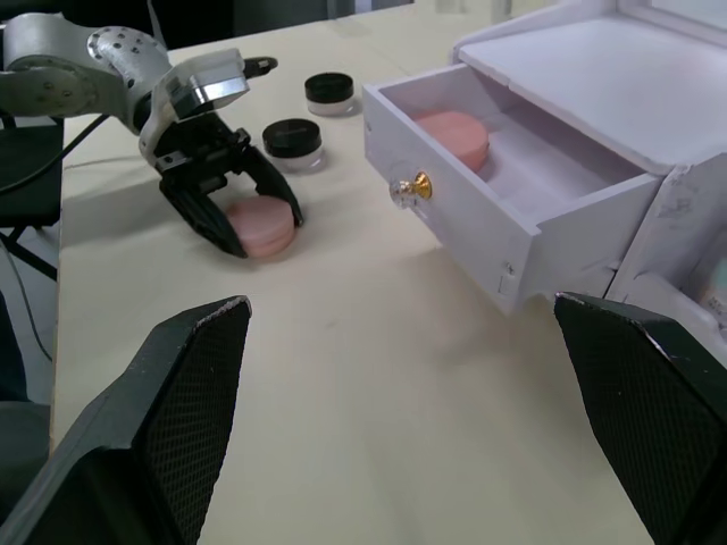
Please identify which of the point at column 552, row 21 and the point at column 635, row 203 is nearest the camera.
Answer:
The point at column 635, row 203 is nearer the lens.
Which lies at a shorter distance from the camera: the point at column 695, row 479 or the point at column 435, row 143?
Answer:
The point at column 695, row 479, I think.
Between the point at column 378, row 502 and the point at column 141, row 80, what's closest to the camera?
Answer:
The point at column 378, row 502.
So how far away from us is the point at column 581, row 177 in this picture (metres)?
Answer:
Roughly 0.235 metres.
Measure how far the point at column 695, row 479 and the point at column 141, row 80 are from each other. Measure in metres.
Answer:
Somewhere around 0.374 metres.
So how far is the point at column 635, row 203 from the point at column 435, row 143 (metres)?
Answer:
0.089 metres
